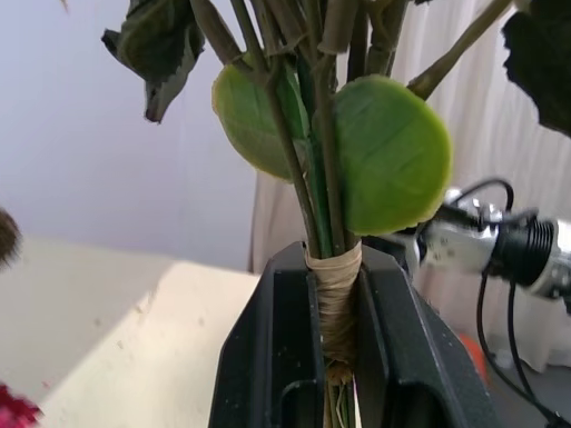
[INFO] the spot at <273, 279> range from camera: 0.08 meters.
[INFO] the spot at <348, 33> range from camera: 0.07 meters.
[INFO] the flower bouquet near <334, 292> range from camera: 0.08 meters.
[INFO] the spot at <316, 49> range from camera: 0.07 meters.
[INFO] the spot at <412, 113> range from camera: 0.07 meters.
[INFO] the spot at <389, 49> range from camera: 0.08 meters.
